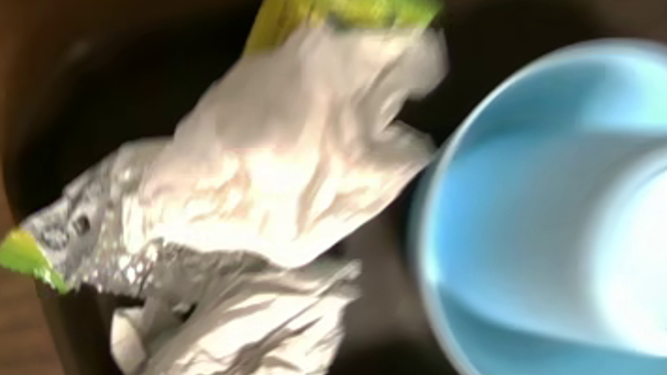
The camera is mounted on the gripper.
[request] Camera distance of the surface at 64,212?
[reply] 16.8 cm
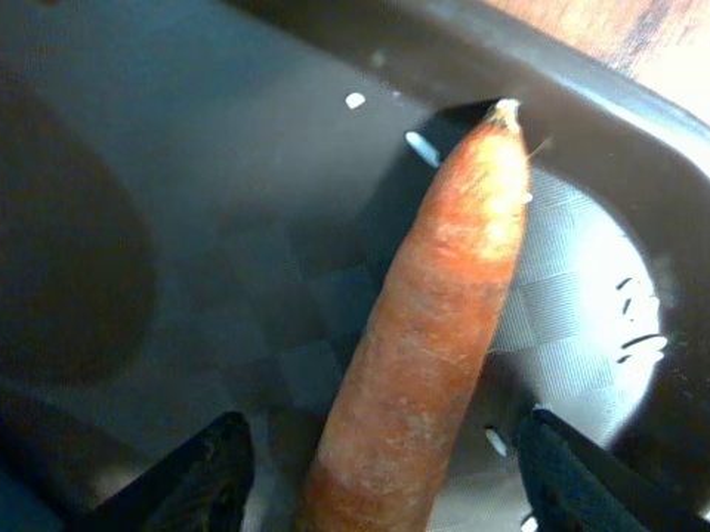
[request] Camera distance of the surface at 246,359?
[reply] 9.9 cm
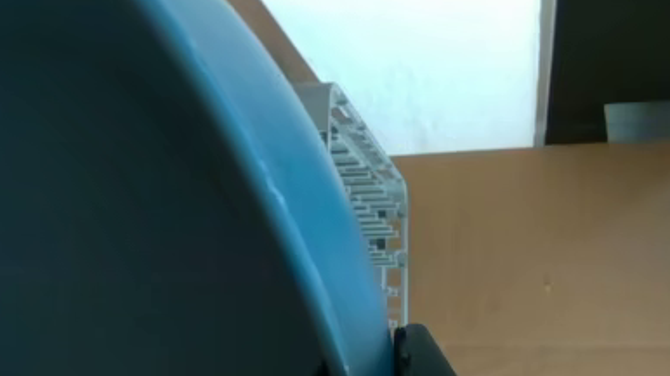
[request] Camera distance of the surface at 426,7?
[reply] 77.5 cm
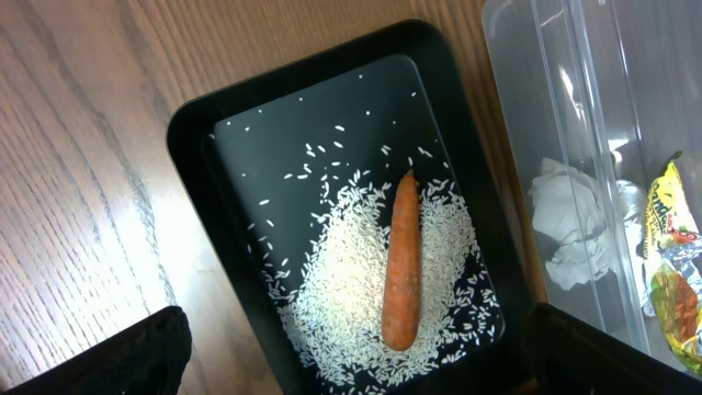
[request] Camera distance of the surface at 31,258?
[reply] 24.6 cm
